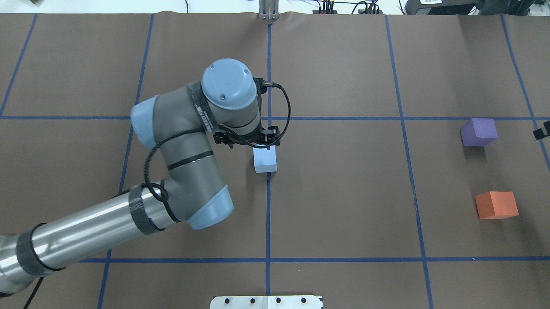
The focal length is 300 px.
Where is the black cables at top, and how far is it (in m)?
(325, 7), 1.140 m
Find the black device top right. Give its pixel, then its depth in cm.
(413, 7), 115.4 cm
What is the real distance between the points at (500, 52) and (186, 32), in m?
1.048
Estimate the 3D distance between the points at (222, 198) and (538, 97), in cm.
104.3
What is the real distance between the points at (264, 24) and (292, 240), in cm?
71.6
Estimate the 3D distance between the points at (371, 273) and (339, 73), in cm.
59.8
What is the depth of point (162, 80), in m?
0.939
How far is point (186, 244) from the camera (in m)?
0.767
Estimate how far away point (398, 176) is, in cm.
84.0
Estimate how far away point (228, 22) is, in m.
1.027
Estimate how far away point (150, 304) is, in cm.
71.5
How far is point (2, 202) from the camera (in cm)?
79.2
